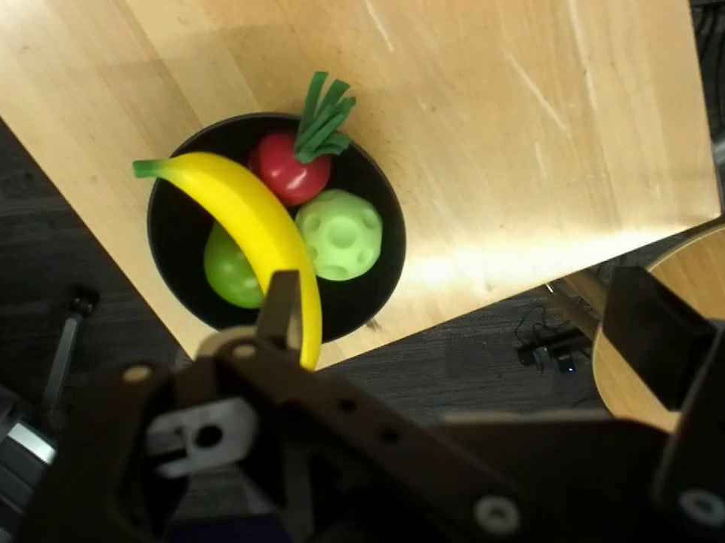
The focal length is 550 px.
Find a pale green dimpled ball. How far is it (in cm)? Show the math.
Location: (337, 221)
Endpoints: (326, 191), (360, 275)
Size in the image = sqrt((360 - 326)^2 + (275 - 191)^2) = 91 px
True size: about 6.1 cm
Distance = focal length * true size / size in the image = 550 * 6.1 / 91 = 36.9 cm
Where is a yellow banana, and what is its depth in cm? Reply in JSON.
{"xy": [217, 182], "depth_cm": 32.1}
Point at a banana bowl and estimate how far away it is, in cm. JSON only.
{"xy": [354, 299], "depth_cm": 41.3}
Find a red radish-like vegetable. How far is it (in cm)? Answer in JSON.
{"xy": [291, 161], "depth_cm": 34.4}
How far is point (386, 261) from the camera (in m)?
0.391
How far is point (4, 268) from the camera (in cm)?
139.9
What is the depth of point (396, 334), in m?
0.482
